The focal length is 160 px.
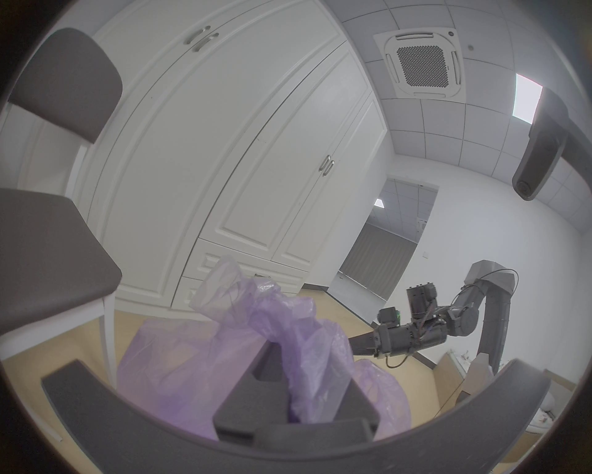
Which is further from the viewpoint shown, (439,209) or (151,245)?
(439,209)

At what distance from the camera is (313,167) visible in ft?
2.532

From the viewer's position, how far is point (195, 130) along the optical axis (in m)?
0.400

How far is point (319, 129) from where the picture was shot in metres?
0.698

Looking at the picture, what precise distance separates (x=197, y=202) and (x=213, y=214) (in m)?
0.078

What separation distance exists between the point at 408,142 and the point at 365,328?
2.943 m

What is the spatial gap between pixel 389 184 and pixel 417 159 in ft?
4.322

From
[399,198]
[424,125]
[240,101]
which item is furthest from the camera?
[399,198]

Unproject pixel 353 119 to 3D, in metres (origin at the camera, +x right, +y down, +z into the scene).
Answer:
(0.350, -0.721, 0.803)

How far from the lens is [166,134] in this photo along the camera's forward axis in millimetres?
348

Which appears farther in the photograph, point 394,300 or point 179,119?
point 394,300

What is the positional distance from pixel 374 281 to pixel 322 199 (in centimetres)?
451.1

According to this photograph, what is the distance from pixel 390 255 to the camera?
463.2 cm

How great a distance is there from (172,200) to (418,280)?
263.0 centimetres

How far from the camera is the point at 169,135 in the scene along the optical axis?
35.6 cm

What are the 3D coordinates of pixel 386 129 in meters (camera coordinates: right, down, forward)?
(0.753, -0.900, 1.060)

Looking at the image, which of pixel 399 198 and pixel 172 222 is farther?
pixel 399 198

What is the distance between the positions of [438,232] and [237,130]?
261.2 centimetres

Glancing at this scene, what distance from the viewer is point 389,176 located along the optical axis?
254.7cm

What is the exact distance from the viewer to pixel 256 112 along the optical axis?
0.492 m

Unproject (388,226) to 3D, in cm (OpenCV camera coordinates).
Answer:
(343.5, -43.5, 541.7)

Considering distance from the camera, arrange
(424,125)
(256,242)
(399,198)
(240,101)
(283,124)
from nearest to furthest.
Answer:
(240,101) → (283,124) → (256,242) → (424,125) → (399,198)

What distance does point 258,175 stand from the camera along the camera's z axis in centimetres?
61.1
